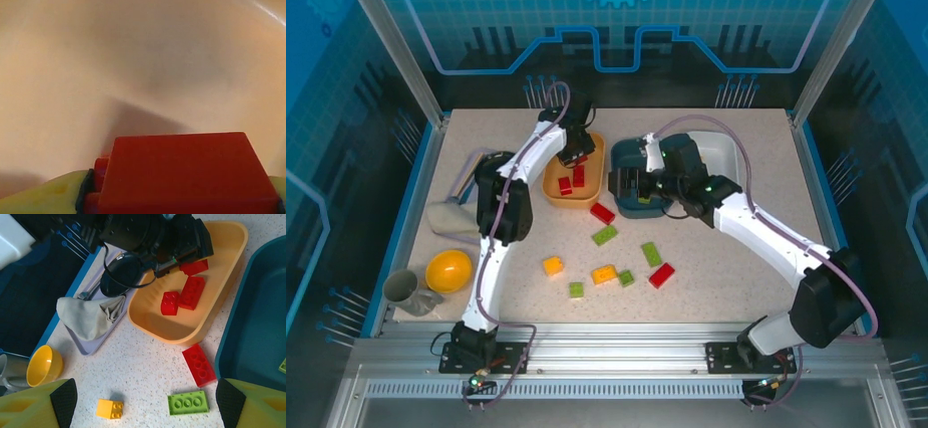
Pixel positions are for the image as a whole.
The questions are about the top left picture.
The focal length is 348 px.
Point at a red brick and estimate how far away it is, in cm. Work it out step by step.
Pixel: (180, 197)
Edge pixels: (97, 206), (277, 206)
Span in pixels = 277 − 97 = 180 px
True span ≈ 3.9 cm
Depth = focal length × true span / span in pixels = 348 × 3.9 / 180 = 7.5 cm
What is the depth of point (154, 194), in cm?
7.7
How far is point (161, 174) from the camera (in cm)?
8.3
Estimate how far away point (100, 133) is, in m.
0.14
